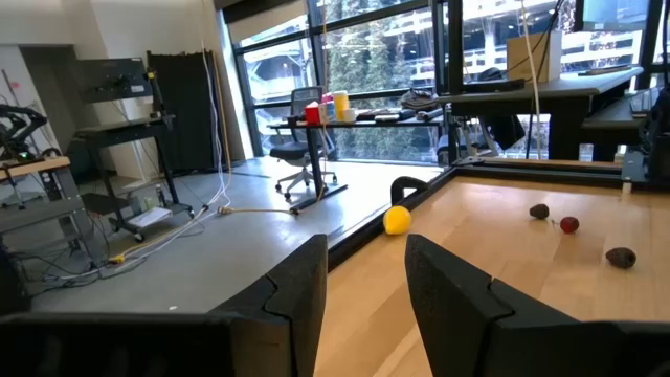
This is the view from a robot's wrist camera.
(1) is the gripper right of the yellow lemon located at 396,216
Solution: no
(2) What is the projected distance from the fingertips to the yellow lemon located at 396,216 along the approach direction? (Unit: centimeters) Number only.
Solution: 38.4
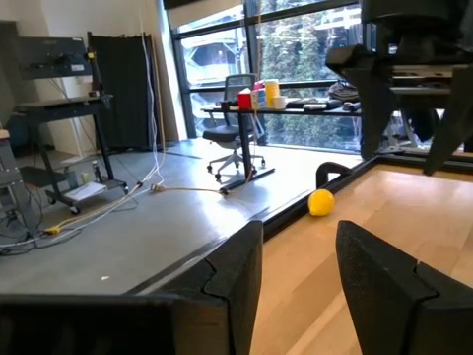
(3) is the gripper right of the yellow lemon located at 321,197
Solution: no
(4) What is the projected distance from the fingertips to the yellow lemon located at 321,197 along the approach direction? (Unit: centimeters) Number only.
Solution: 38.7
